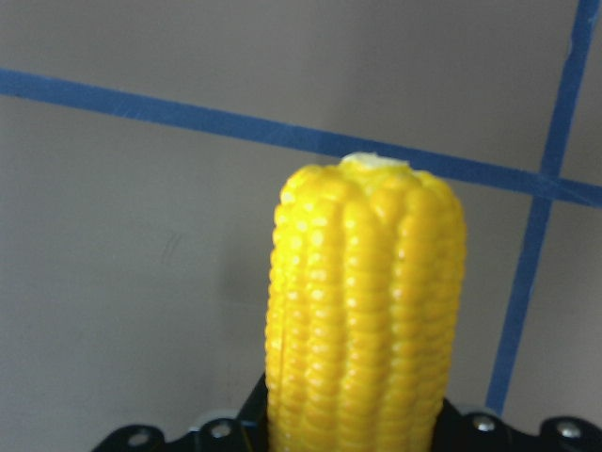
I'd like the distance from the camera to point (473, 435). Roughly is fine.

Approximately 4in.

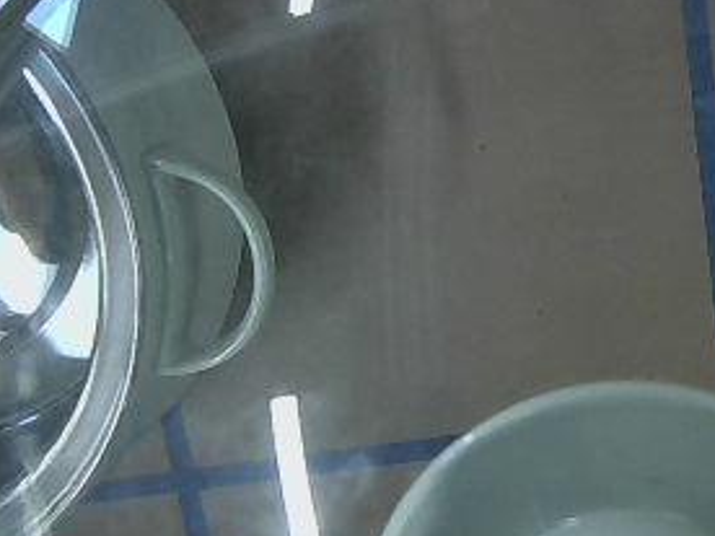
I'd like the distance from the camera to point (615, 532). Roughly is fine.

Approximately 6in.

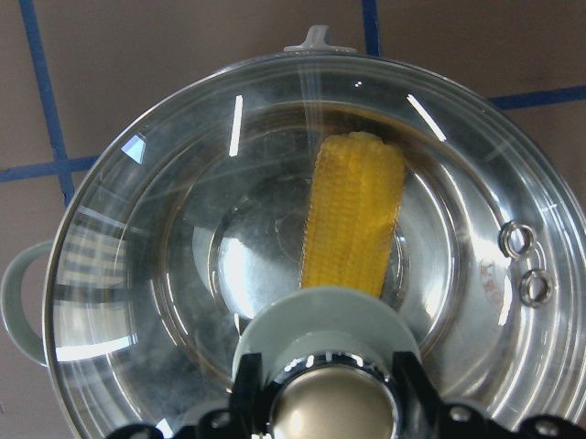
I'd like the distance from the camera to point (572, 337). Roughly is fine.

Approximately 8in.

